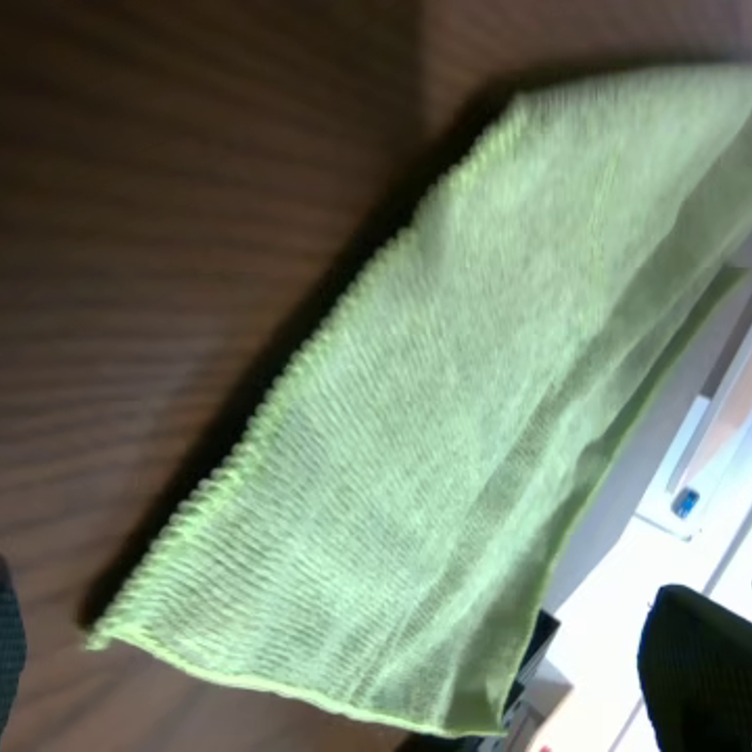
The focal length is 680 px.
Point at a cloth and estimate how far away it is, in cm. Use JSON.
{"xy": [335, 585], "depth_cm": 18.4}
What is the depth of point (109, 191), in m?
0.081
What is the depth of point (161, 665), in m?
0.141
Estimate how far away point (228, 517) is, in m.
0.129
